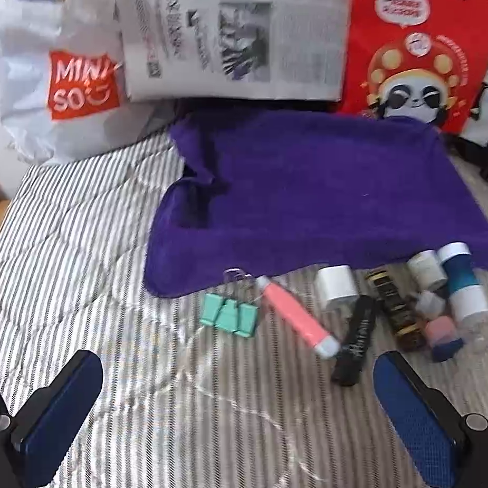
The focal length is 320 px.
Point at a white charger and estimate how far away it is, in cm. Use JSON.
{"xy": [335, 287], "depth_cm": 24.7}
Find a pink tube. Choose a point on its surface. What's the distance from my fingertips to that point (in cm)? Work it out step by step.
Where the fingertips would meet: at (237, 345), depth: about 13.1 cm
Pink tube: at (297, 316), depth: about 24.8 cm
Forward = object depth - fingertip depth = 24.8 - 13.1 = 11.7 cm
Right of the fingertips: about 4.7 cm
Down from the fingertips: about 0.9 cm
Total distance = sqrt(forward^2 + right^2 + down^2) = sqrt(11.7^2 + 4.7^2 + 0.9^2) = 12.6 cm
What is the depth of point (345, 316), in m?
0.259
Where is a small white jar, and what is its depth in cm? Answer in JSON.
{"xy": [427, 270], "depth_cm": 25.5}
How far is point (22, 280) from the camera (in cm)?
28.0
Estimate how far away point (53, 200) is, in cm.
34.6
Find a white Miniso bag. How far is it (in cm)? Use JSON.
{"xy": [60, 68], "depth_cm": 27.4}
